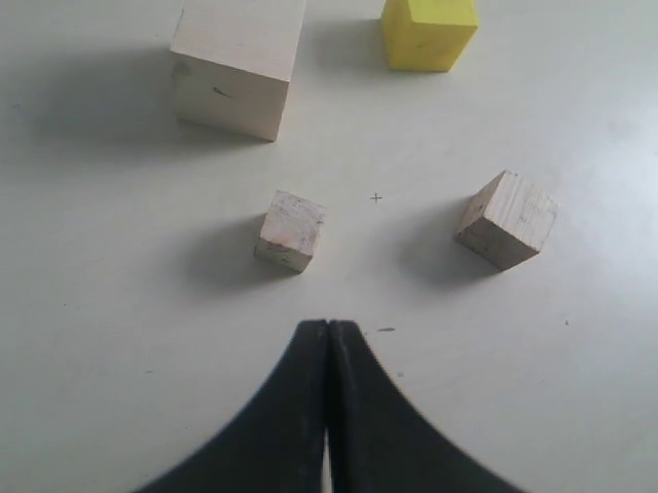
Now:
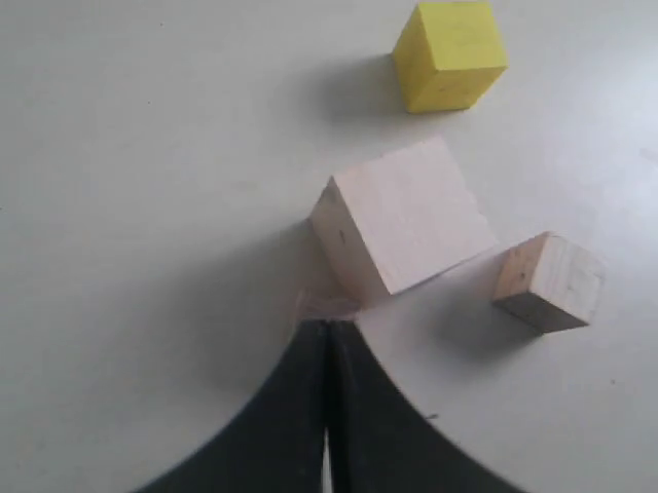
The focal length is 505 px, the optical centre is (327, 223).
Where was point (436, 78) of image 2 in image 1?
[413, 31]
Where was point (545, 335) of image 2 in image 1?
[504, 272]
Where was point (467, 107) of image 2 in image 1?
[445, 70]
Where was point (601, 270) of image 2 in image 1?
[555, 206]
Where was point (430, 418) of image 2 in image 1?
[387, 332]
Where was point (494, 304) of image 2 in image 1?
[456, 239]
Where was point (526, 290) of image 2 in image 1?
[481, 216]
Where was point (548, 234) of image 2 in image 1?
[505, 172]
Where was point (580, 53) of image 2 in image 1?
[557, 35]
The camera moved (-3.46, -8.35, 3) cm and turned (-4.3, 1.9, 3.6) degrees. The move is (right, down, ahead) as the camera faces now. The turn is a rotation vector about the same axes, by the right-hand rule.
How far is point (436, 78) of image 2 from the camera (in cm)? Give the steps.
Match in image 1: (413, 31)
Lens distortion: small
Corrected for the turn = (413, 31) rotated by (4.3, -1.9, -3.6) degrees = (385, -17)
Shift in y = -17 - 78 = -95 px
Pixels from centre = -17 - 223 = -240 px
Depth = (focal length * move down - pixels from centre * move ahead) / shift = (505 * (-8.35) - (-240) * 3) / (-95) = (-4216.75 - (-720)) / (-95) = -3496.75 / (-95) = 36.8 cm
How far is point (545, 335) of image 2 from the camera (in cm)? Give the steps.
Match in image 1: (504, 272)
Lens distortion: small
Corrected for the turn = (504, 272) rotated by (4.3, -1.9, -3.6) degrees = (486, 223)
Shift in y = 223 - 335 = -112 px
Pixels from centre = 223 - 223 = 0 px
Depth = (focal length * move down - pixels from centre * move ahead) / shift = (505 * (-8.35) - 0 * 3) / (-112) = (-4216.75 - 0) / (-112) = -4216.75 / (-112) = 37.6 cm
